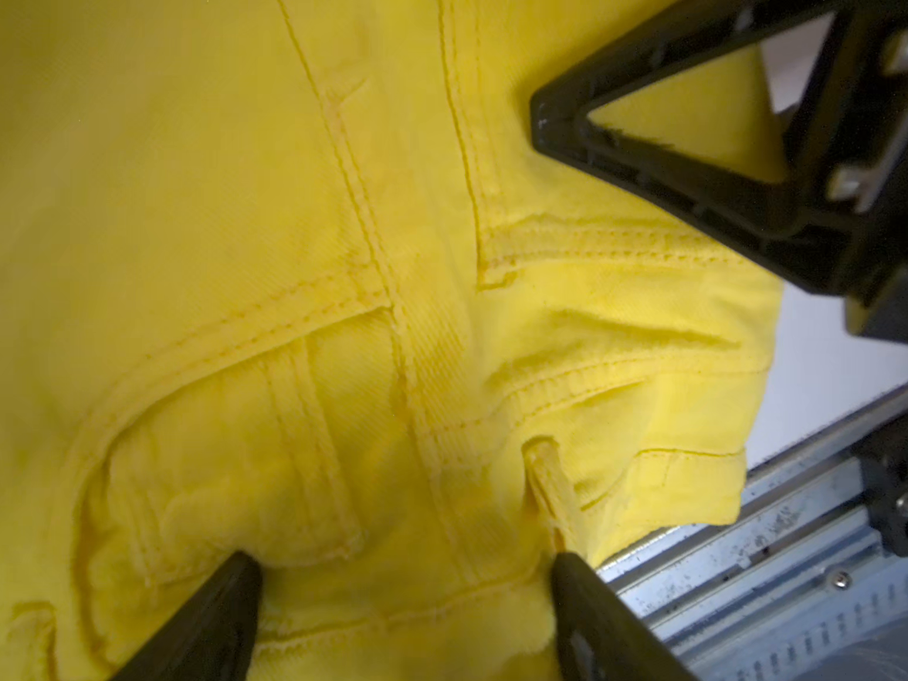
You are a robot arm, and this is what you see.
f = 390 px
Which way is the stitched pocket seen at (222, 470) from the fingertips, left or right, and how far?
A. 4.3 centimetres right
B. 4.3 centimetres left
B.

From where this photo was taken, how far away is the stitched pocket seen at (222, 470)?
A. 4.3 centimetres
B. 0.9 centimetres
C. 2.0 centimetres
D. 9.2 centimetres
D.

up or down, tool frame, gripper line to the stitched pocket seen at (222, 470), how far
A. 2.3 centimetres down
B. 2.3 centimetres up
B.

